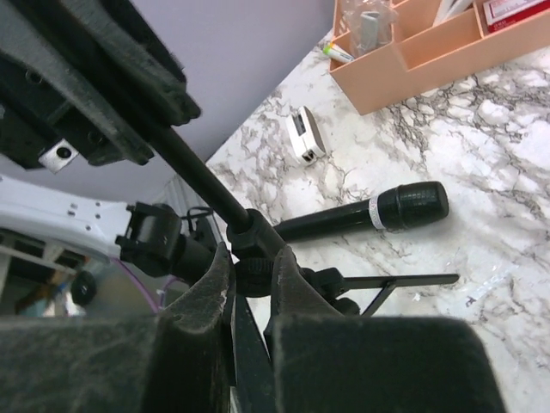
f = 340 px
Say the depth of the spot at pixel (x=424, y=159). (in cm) 38.3 cm.
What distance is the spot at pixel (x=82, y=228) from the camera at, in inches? 16.1 in.
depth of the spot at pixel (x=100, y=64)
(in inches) 3.8 in.
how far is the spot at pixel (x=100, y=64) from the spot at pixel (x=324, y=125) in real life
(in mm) 449 mm.
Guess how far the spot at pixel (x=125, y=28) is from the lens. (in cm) 14.1 cm.
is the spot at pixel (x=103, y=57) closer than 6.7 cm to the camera No.
